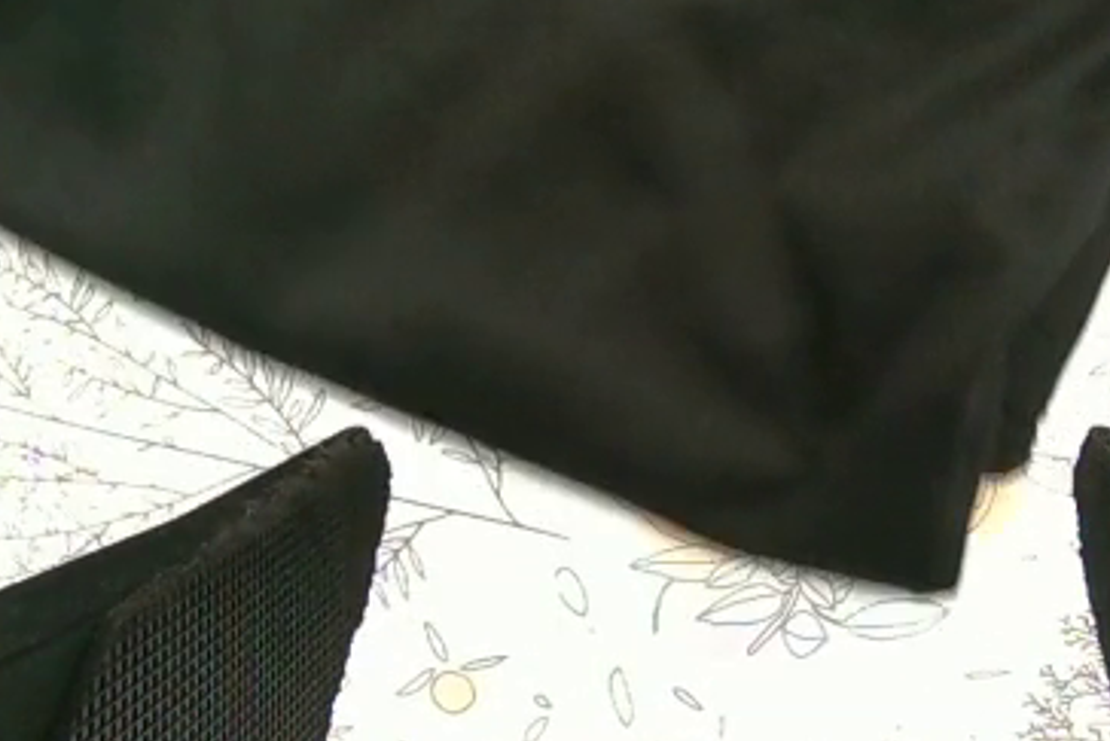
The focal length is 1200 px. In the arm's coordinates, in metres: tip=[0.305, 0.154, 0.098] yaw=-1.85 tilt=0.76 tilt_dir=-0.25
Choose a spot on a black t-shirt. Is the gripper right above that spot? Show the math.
Black t-shirt: pixel (675, 16)
Spot straight below the gripper: (743, 353)
Error right in the image ≈ -0.013 m
Error up in the image ≈ 0.065 m
Image right, in the arm's axes = (cos(yaw), sin(yaw)) = (cos(-1.85), sin(-1.85)) = (-0.276, -0.961)
Image up, in the arm's axes = (-sin(yaw), cos(yaw)) = (0.961, -0.276)
Move = error right × image right + error up × image up = -0.013 × (-0.276, -0.961) + 0.065 × (0.961, -0.276) = (0.066, -0.005) m
Target = tip + move = (0.305, 0.154) + (0.066, -0.005) = (0.371, 0.149) m
Distance to move = √(0.066² + (-0.005)²) = 0.066 m
Lined up (within 0.02 m)? 0.066 ≥ 0.02, so no
